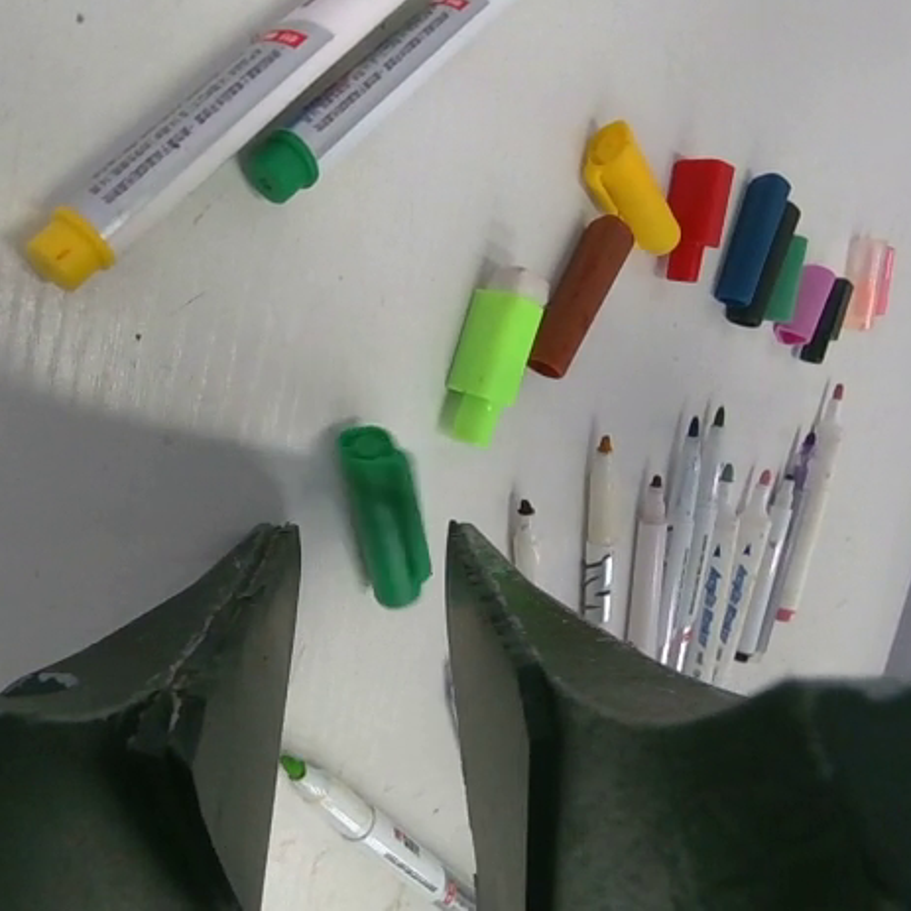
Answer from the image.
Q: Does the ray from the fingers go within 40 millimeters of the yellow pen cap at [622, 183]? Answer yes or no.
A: No
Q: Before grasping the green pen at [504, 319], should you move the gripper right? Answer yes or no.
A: Yes
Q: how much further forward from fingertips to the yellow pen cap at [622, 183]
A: About 9.0 centimeters.
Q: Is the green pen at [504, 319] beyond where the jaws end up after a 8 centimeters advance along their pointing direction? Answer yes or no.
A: No
